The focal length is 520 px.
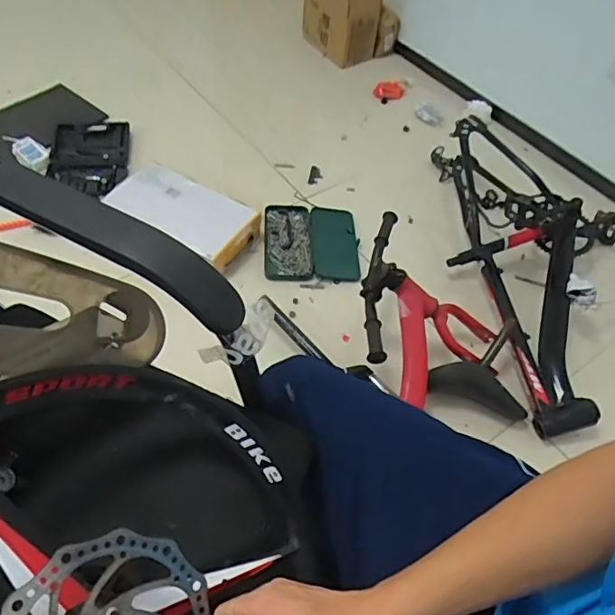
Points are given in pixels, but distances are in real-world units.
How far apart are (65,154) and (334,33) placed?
108.8 centimetres

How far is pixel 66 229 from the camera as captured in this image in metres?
0.459

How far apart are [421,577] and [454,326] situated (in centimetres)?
87.6

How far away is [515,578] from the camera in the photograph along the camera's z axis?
14.42 inches

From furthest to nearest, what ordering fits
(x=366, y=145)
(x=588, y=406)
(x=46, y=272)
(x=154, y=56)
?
(x=154, y=56), (x=366, y=145), (x=588, y=406), (x=46, y=272)

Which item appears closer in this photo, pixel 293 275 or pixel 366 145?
pixel 293 275

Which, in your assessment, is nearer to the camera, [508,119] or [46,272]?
[46,272]

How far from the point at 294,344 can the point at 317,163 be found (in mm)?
655

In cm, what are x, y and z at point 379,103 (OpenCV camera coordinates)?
(24.2, -68.6, 175.6)

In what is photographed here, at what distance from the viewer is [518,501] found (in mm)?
388

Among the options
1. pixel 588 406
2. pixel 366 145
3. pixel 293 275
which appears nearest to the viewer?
pixel 588 406

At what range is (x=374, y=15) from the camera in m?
1.807

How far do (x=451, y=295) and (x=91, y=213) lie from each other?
3.701 ft

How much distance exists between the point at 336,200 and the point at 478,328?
0.573 metres

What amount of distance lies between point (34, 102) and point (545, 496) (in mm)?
1746

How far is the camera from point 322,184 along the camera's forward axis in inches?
60.22

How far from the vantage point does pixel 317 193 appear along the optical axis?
150.5 cm

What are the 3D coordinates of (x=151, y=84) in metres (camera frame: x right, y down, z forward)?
(-0.567, -0.810, 1.896)

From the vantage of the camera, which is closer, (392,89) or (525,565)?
(525,565)

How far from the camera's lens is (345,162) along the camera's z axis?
156.0cm

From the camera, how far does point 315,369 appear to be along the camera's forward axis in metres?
0.657

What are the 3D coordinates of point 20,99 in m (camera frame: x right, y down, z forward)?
(-0.882, -0.640, 1.602)

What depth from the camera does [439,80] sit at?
1873 mm
